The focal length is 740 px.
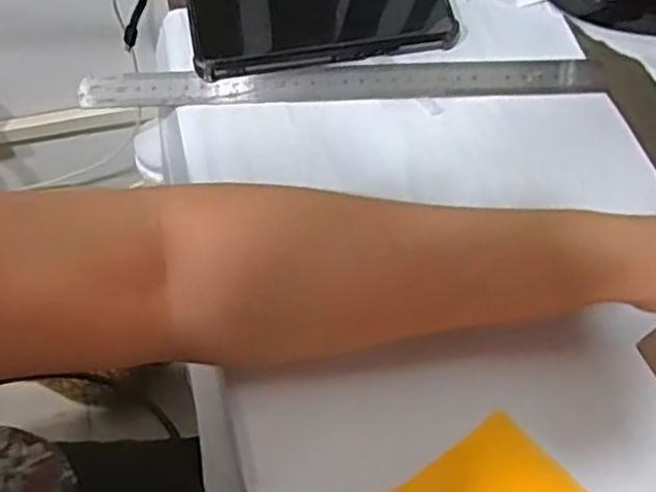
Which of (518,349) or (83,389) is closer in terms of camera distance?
(518,349)

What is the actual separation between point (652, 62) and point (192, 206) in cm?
30.8

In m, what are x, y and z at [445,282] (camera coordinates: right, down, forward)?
(0.053, 0.017, 0.338)

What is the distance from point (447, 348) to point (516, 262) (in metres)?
0.06

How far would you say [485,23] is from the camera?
482 millimetres

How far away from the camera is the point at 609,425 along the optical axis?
0.36 m

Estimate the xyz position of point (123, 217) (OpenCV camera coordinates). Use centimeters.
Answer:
(-9.1, -1.3, 32.2)

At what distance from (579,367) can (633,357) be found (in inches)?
1.18

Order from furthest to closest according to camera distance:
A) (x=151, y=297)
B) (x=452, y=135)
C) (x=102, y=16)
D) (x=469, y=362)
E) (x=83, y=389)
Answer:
(x=83, y=389)
(x=102, y=16)
(x=452, y=135)
(x=469, y=362)
(x=151, y=297)

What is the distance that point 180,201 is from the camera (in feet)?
1.12

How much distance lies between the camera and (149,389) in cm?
101.9

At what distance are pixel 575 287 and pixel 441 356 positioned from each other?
0.239ft

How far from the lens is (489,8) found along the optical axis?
48.6 cm

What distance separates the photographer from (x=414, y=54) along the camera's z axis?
46.7 centimetres

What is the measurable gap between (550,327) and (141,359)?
202mm

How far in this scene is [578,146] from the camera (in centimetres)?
42.9

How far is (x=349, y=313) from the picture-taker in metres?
0.34

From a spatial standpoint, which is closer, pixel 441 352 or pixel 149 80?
pixel 441 352

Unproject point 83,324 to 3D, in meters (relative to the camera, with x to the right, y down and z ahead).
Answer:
(-0.104, 0.034, 0.309)

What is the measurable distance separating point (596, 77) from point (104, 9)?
471 millimetres

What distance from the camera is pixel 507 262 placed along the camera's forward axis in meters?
0.34

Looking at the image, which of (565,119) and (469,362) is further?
(565,119)

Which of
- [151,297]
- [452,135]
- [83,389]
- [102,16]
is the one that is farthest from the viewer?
[83,389]
